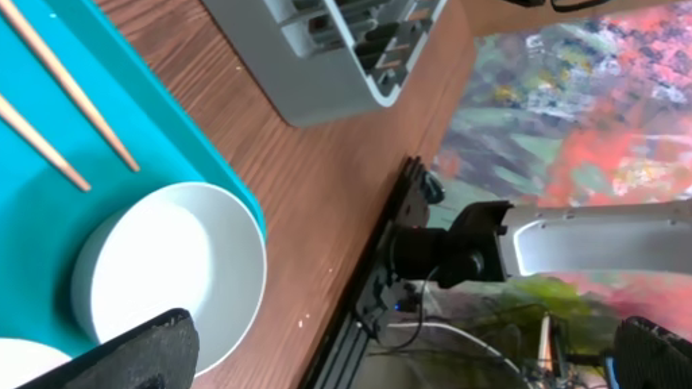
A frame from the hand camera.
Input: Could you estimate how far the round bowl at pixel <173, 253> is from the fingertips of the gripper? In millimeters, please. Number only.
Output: 265
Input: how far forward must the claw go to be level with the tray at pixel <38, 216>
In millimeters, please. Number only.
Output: 135
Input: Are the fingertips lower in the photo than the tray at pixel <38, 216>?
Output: yes
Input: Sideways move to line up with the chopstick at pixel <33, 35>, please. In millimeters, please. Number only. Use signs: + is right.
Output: -205
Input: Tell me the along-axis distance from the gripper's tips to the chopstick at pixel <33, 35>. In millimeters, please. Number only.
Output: 177
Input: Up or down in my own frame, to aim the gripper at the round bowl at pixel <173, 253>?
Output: down
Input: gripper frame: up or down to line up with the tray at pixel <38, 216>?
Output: down
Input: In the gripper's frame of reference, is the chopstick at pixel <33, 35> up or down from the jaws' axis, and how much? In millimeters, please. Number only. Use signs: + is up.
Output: +38
